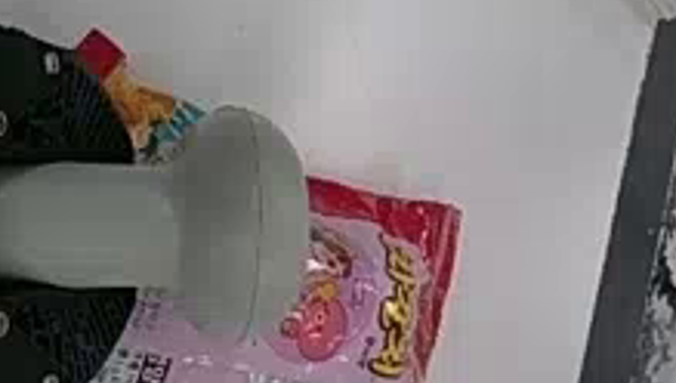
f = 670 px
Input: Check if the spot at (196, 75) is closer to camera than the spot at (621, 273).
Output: yes
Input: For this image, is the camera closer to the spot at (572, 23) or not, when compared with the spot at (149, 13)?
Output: no
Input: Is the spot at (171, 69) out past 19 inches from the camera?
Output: no
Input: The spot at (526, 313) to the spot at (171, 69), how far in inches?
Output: approx. 12.3 inches
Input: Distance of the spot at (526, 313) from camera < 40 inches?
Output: yes
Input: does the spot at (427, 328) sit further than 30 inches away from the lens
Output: no
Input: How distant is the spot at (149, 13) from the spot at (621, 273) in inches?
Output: approx. 83.2 inches
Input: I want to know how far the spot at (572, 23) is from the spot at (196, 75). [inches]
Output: approx. 13.2 inches
